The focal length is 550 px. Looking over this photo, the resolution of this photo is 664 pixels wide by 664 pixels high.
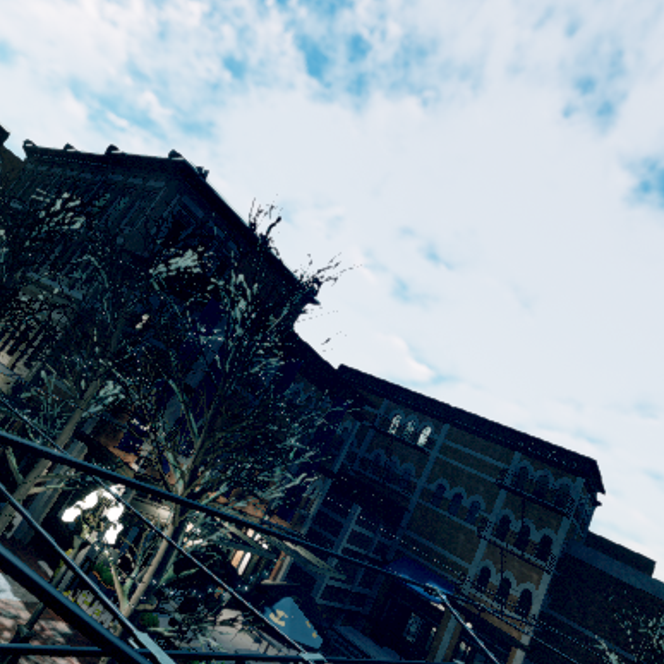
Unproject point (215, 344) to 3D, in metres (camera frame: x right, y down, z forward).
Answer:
(-3.70, 0.30, 17.57)

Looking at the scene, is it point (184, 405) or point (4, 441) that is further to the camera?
point (184, 405)

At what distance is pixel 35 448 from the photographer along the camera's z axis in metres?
1.63

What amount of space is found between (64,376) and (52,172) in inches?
572

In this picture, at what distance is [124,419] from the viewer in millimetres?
18067

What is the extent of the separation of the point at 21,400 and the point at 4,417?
78cm

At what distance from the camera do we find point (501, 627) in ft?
83.9

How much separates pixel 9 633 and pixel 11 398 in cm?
900

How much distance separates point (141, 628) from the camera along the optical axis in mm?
10311

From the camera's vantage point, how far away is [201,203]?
23.9 m

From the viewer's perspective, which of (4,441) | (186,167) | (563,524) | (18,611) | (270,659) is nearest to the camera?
(4,441)

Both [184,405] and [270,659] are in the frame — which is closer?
[270,659]

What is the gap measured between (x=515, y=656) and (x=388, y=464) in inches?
407

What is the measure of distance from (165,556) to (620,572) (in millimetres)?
23685

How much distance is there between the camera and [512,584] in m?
26.1

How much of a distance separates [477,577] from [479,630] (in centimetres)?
211

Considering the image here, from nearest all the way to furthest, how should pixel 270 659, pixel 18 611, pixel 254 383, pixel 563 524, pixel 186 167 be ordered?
pixel 270 659
pixel 18 611
pixel 254 383
pixel 186 167
pixel 563 524

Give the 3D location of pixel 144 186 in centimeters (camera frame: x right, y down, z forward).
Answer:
(-820, -648, 2363)

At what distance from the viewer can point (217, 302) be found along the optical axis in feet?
56.9

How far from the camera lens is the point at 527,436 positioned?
28270 mm

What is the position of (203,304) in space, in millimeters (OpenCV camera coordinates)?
(-4395, -1020, 18812)

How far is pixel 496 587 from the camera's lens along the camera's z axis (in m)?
26.3

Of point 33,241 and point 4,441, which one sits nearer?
point 4,441
